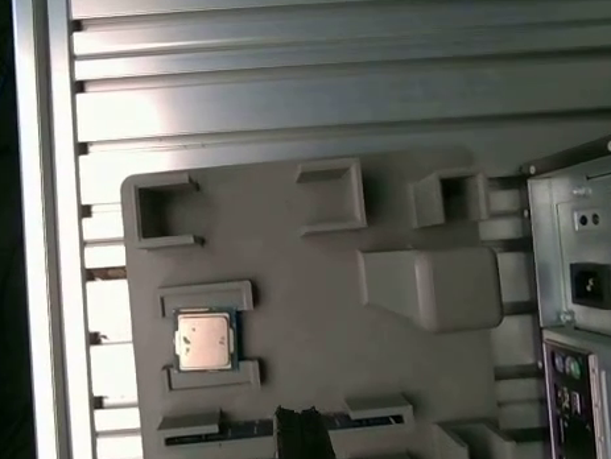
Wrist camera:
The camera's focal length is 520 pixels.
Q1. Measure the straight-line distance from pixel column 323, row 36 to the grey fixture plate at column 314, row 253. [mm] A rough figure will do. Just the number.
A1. 139

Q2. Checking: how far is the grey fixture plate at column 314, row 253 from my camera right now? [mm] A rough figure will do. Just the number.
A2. 321

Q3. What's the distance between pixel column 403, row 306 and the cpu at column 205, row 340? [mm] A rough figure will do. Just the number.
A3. 133

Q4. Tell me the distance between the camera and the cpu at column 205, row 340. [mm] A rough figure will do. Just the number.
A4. 299

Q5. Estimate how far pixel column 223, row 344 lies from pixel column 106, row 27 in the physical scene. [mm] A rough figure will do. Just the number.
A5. 215

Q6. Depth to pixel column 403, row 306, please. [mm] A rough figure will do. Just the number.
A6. 214

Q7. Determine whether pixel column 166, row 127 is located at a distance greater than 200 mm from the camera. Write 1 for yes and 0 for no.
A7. 1

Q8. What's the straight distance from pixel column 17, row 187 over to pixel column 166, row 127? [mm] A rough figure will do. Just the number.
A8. 950

